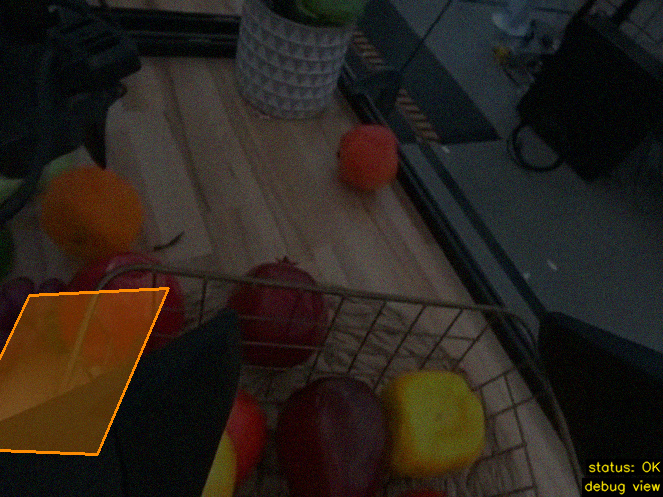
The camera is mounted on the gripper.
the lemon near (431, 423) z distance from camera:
30.5cm
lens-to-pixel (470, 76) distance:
251.8cm
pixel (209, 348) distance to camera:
8.6cm
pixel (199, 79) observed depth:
57.5cm
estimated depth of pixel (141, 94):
53.1cm
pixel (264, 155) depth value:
53.0cm
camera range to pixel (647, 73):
187.3cm
